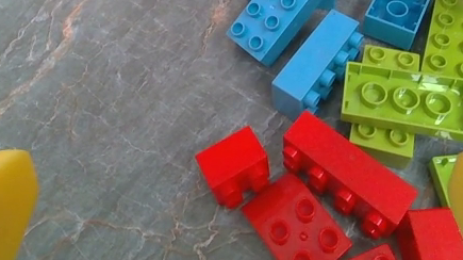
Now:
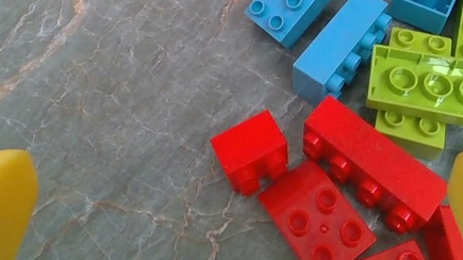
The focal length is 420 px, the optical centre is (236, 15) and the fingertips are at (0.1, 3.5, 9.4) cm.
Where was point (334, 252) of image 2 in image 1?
[313, 257]
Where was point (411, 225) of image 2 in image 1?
[383, 230]
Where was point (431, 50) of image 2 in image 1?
[400, 66]
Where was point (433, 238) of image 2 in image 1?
[405, 241]
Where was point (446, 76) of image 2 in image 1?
[414, 89]
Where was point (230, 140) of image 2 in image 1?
[214, 156]
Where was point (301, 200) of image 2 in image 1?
[282, 211]
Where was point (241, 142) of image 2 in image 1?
[224, 157]
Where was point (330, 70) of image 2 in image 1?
[306, 87]
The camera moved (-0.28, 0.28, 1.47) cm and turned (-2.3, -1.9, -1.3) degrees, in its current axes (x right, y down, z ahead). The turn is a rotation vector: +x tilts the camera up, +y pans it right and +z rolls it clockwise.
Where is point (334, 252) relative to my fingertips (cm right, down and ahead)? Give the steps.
Same point in image 1: (313, 257)
Lens distortion: small
Corrected for the turn = (313, 257) rotated by (2.3, 1.9, 1.3) degrees = (320, 238)
Shift in x = 320 − 334 = -14 px
Pixels from centre = 320 − 236 = 84 px
Depth = (focal length × move right − pixels from centre × move ahead) / shift = (420 × (-0.28) − 84 × 1.47) / (-14) = (-117.6 − 123.48) / (-14) = -241.08 / (-14) = 17.2 cm
Right of the camera = (x − centre x) × depth / focal length = (334 − 236) × 17.2 / 420 = 4.0 cm
Down from the camera = (y − centre y) × depth / focal length = (252 − 15) × 17.2 / 420 = 9.7 cm
From the fingertips = (right, down, depth) − fingertips = (4.0, 9.7, 17.2) − (0.1, 3.5, 9.4) = (3.9, 6.2, 7.8) cm
Would closing now pinch that exact spot? no
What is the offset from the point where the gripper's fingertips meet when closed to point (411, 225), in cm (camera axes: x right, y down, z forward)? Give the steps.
Same point in image 1: (383, 230)
Lens distortion: small
Corrected for the turn = (383, 230) rotated by (2.3, 1.9, 1.3) degrees = (391, 215)
Shift in x = 391 − 411 = -20 px
Pixels from centre = 391 − 236 = 155 px
Depth = (focal length × move right − pixels from centre × move ahead) / shift = (420 × (-0.28) − 155 × 1.47) / (-20) = (-117.6 − 227.85) / (-20) = -345.45 / (-20) = 17.3 cm
Right of the camera = (x − centre x) × depth / focal length = (411 − 236) × 17.3 / 420 = 7.2 cm
Down from the camera = (y − centre y) × depth / focal length = (225 − 15) × 17.3 / 420 = 8.7 cm
From the fingertips = (right, down, depth) − fingertips = (7.2, 8.7, 17.3) − (0.1, 3.5, 9.4) = (7.1, 5.2, 7.9) cm
Would closing now pinch that exact spot? no
